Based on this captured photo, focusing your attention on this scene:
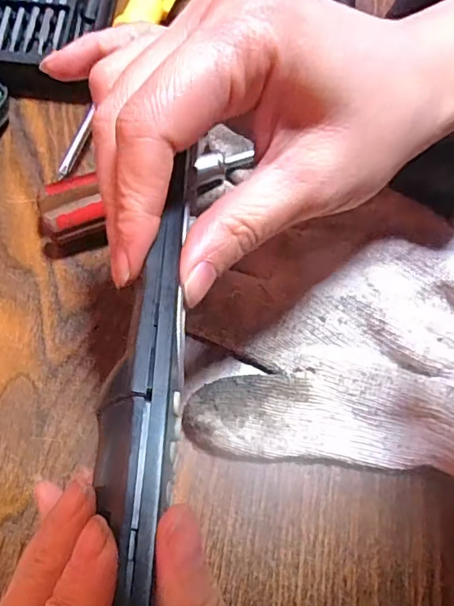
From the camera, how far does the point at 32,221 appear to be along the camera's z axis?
0.246m

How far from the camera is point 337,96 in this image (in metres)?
0.157

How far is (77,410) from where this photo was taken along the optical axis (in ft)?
0.694

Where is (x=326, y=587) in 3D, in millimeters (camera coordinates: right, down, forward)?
(41, 116, 192)

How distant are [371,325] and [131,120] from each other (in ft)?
0.450

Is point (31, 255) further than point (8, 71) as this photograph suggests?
No

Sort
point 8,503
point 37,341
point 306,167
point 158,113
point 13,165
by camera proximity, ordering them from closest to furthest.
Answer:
point 158,113, point 306,167, point 8,503, point 37,341, point 13,165

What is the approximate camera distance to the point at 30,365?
0.217 metres

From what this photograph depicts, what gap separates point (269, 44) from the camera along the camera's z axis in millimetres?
145

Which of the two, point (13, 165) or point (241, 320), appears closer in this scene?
point (241, 320)

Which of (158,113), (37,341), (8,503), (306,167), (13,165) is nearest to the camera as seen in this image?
(158,113)

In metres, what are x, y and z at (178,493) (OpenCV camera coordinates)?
(-0.020, 0.081, 0.200)

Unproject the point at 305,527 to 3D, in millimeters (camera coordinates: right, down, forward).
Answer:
(33, 95, 201)

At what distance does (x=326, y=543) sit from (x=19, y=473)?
133 mm

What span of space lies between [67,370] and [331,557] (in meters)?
0.138

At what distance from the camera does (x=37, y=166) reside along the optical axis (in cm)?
25.9

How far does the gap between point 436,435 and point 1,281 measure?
201mm

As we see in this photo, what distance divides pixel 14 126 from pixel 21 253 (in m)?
0.070

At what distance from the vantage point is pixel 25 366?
0.712ft

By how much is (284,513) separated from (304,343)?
0.074 meters

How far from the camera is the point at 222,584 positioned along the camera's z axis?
187 mm

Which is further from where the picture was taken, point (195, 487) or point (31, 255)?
point (31, 255)

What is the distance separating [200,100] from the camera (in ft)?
0.469
